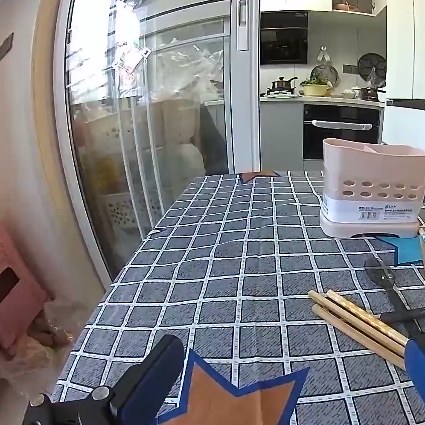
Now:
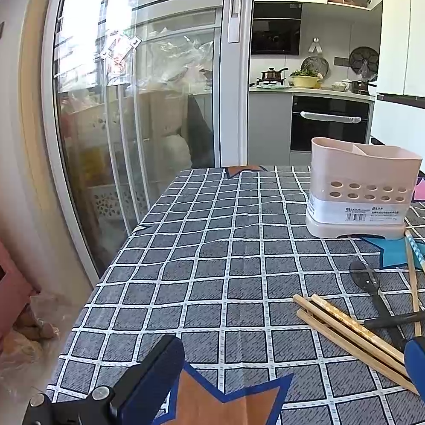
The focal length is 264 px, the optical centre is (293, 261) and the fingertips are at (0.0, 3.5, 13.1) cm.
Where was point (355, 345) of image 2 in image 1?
[372, 339]
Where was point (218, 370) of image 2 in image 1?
[232, 365]
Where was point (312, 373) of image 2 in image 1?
[328, 367]
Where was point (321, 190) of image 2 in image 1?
[334, 189]
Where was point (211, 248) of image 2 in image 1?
[226, 249]
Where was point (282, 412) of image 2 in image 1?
[297, 406]
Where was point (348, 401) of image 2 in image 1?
[366, 395]
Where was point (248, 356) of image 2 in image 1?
[263, 351]
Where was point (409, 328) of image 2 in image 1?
out of view
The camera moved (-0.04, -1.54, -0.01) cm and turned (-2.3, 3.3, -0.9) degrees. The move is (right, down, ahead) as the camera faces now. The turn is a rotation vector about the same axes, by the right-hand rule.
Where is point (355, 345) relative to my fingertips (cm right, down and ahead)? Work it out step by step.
Match in image 1: (372, 339)
Lens distortion: small
Corrected for the turn = (372, 339) rotated by (2.3, -3.3, 0.9) degrees = (354, 328)
Shift in y = 328 − 345 = -17 px
Pixels from centre = 328 − 261 = 67 px
Depth = (focal length × move down − pixels from centre × move ahead) / shift = (264 × (-1.54) − 67 × (-0.01)) / (-17) = (-406.56 − (-0.67)) / (-17) = -405.89 / (-17) = 23.9 cm
Right of the camera ≈ 6.0 cm
Down from the camera ≈ 8.1 cm
Offset = (right, down, depth) − fingertips = (6.0, 8.1, 23.9) − (0.0, 3.5, 13.1) = (6.0, 4.6, 10.8) cm
Between the fingers? no
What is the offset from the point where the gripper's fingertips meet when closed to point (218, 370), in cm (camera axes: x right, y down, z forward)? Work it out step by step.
Match in image 1: (232, 365)
Lens distortion: too large to triangulate
Depth by eye ≈ 20.3 cm
Right of the camera ≈ -6.3 cm
Down from the camera ≈ 9.2 cm
Offset = (right, down, depth) − fingertips = (-6.3, 9.2, 20.3) − (0.0, 3.5, 13.1) = (-6.3, 5.7, 7.2) cm
Between the fingers? no
